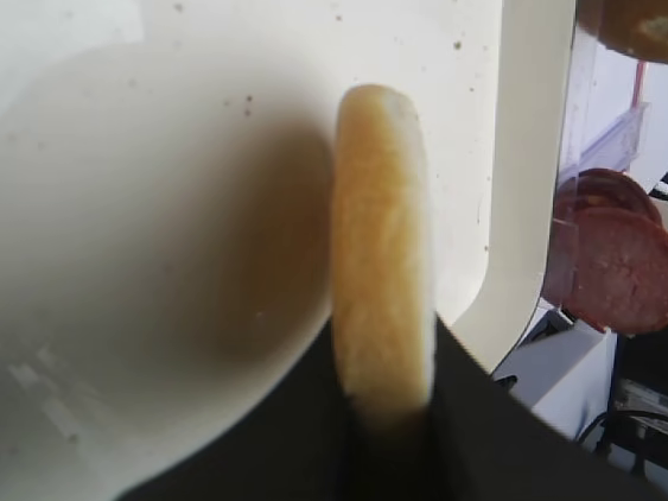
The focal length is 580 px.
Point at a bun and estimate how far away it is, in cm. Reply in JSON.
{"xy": [383, 311], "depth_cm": 7.7}
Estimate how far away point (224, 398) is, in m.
0.153
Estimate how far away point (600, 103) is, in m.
0.327
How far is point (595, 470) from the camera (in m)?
0.060
